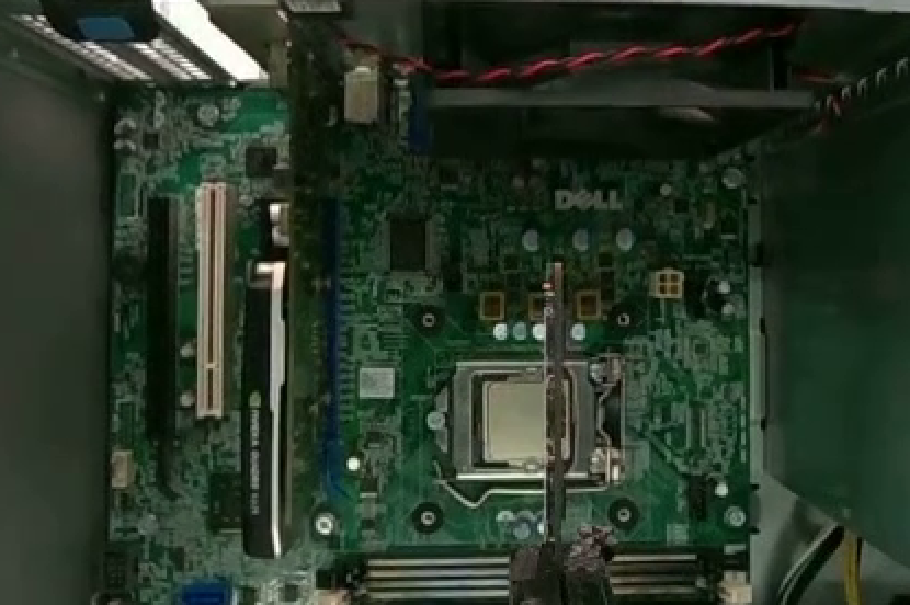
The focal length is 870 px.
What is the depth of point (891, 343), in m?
0.244
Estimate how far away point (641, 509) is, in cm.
33.6
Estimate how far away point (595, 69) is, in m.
0.195
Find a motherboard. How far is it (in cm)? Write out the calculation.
Pixel: (327, 292)
Opposite edges: (113, 393), (747, 402)
Size in pixels = √((747 − 113)² + (402 − 393)²) = 634 px
True size ≈ 24.3 cm
Distance from the camera = focal length × true size ÷ size in pixels = 870 × 24.3 ÷ 634 = 33.3 cm
